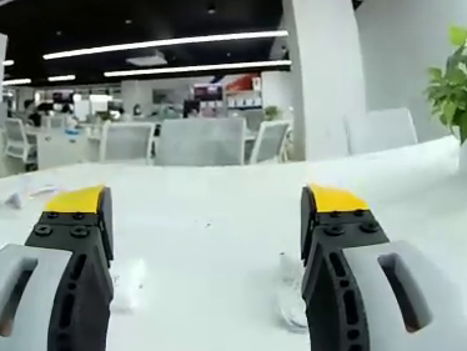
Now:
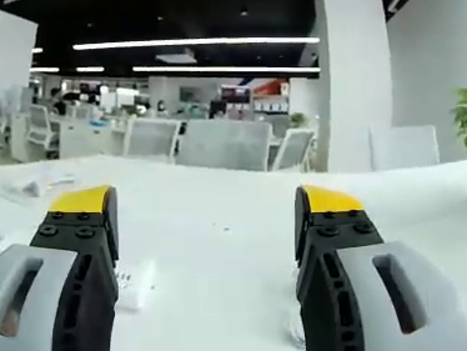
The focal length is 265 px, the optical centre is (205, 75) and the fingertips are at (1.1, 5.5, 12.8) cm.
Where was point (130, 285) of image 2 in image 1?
[118, 286]
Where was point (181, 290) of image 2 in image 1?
[171, 287]
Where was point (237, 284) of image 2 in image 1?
[227, 276]
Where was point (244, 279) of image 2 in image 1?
[232, 271]
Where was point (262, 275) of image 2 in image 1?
[251, 266]
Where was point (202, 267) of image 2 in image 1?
[190, 263]
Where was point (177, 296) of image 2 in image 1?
[169, 294]
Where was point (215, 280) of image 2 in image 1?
[204, 274]
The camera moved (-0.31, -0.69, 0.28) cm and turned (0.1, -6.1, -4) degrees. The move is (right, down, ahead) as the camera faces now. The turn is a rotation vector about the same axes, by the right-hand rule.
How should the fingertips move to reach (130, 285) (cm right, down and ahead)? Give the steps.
In image 1: (118, 286)
Lens distortion: large, but it mostly cancels out here
Without the rotation = (118, 286) rotated by (-0.1, 6.1, 4) degrees = (134, 275)
Parallax in y = 275 − 285 = -10 px
Pixels from centre = 275 − 75 = 200 px
Depth = (focal length × move down − pixels from centre × move ahead) ÷ parallax = (265 × (-0.69) − 200 × 0.28) ÷ (-10) = (-182.85 − 56) ÷ (-10) = -238.85 ÷ (-10) = 23.9 cm
Right of the camera ≈ -9.3 cm
Down from the camera ≈ 25.9 cm
Offset = (right, down, depth) − fingertips = (-9.3, 25.9, 23.9) − (1.1, 5.5, 12.8) = (-10.4, 20.4, 11.1) cm
Would closing now pinch that exact spot? no
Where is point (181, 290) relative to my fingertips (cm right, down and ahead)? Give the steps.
In image 1: (171, 287)
Lens distortion: too large to triangulate
Depth ≈ 23.6 cm
Right of the camera ≈ -2.8 cm
Down from the camera ≈ 25.5 cm
Offset = (right, down, depth) − fingertips = (-2.8, 25.5, 23.6) − (1.1, 5.5, 12.8) = (-3.9, 20.0, 10.8) cm
Would closing now pinch that exact spot? no
